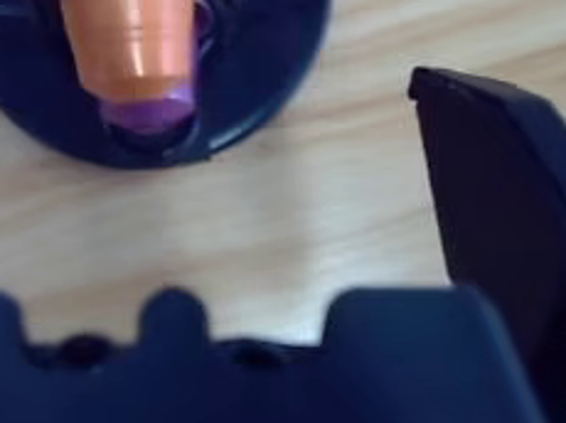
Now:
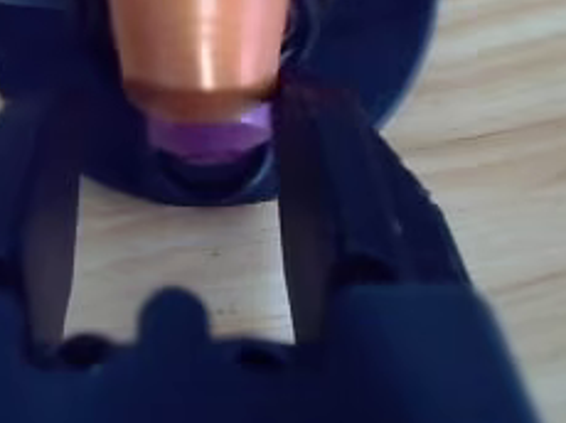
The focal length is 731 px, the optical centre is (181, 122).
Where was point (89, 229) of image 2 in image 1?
[63, 195]
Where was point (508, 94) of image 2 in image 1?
[395, 65]
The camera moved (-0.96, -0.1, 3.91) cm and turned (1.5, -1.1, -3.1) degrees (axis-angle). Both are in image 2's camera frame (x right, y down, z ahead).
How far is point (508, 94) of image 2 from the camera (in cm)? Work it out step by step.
In image 1: (395, 65)
Lens distortion: small
Without the rotation = (395, 65) rotated by (-1.5, 1.1, 3.1) degrees = (412, 96)
Disparity in x = 412 − 508 = -96 px
Pixels from centre = 412 − 181 = 231 px
Depth = (focal length × move right − pixels from centre × move ahead) ÷ disparity = (731 × (-0.96) − 231 × 3.91) ÷ (-96) = (-701.76 − 903.21) ÷ (-96) = -1604.97 ÷ (-96) = 16.7 cm
